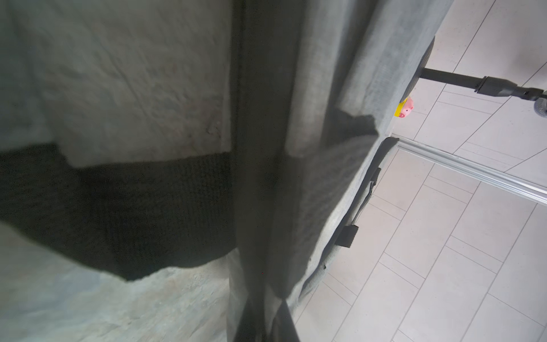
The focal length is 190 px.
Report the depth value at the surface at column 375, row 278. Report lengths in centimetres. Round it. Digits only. 66
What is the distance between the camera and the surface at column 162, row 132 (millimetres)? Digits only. 62
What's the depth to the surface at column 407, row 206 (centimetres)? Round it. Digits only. 69
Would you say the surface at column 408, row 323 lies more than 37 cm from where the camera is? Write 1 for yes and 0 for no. 1
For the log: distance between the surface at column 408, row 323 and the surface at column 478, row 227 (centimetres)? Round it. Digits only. 36
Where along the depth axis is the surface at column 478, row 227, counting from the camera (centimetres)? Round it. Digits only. 61
